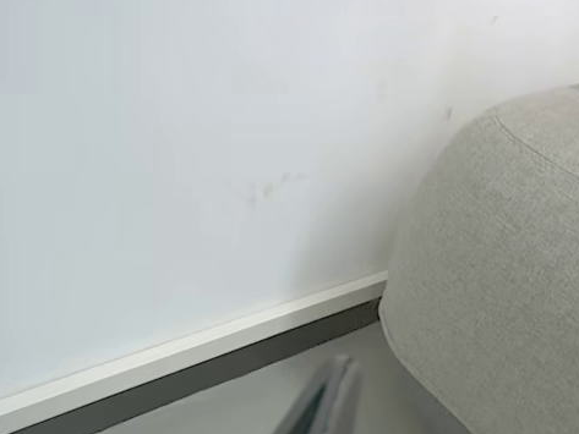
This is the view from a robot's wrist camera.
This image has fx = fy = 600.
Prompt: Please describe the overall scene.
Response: The scene is an indoor area where a pale, slightly marked wall meets a grey floor, with a white trim and a dark strip running along the base. A light grey, fabric-covered object with a visible seam stands on the right. The blurred tip of what appears to be a gripper is visible at the bottom edge.

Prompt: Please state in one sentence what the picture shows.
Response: The picture shows a light grey upholstered object beside a pale wall with faint marks, above a grey floor.

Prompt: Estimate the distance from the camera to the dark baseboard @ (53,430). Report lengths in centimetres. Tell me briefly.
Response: Roughly 53.0 cm.

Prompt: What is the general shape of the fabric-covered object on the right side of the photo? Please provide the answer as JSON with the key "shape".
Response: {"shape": "rounded"}

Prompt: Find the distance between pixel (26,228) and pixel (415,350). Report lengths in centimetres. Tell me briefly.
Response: roughly 28.7 cm

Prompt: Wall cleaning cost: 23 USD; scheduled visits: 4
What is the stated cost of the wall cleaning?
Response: The stated cost of the wall cleaning is 23 USD.

